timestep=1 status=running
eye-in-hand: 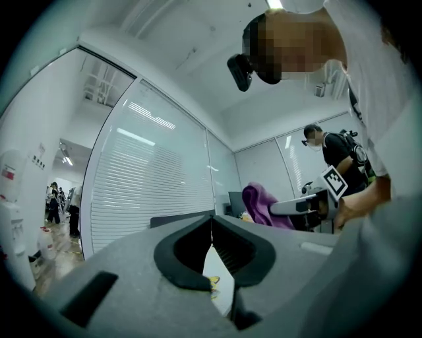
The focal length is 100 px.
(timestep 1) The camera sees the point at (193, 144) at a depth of 132.8 cm.
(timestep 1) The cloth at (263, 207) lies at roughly 17.4 cm from the camera.
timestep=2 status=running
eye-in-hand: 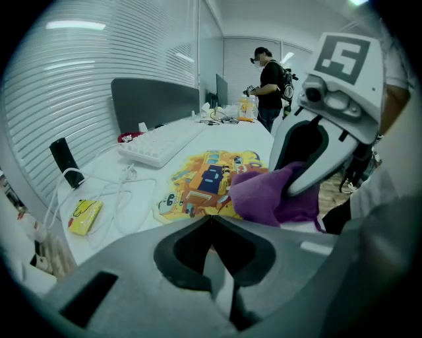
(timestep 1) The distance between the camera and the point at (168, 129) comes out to 101.6 cm.
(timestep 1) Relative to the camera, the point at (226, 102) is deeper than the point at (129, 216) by 202.8 cm.
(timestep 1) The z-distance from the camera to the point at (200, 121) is 161.0 cm.
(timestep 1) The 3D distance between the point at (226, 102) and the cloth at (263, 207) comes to 309.3 cm.
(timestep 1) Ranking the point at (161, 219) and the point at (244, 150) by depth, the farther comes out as the point at (244, 150).
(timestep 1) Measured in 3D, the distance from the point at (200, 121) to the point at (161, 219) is 154.7 cm.
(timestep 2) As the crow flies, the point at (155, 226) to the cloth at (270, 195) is 13.2 cm.
